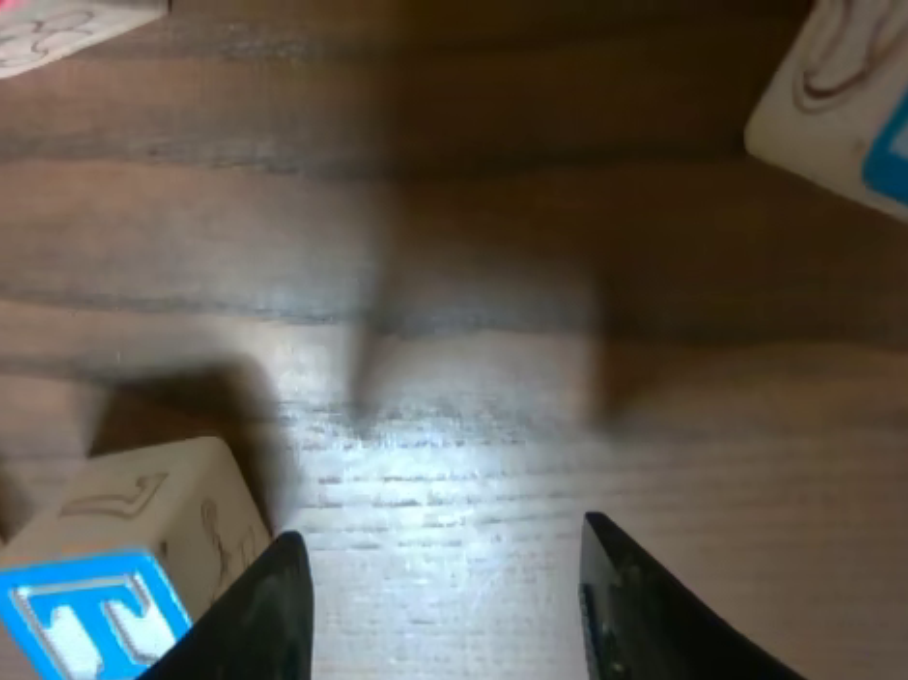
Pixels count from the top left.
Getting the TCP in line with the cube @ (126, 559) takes 4.3 cm left and 0.6 cm up.
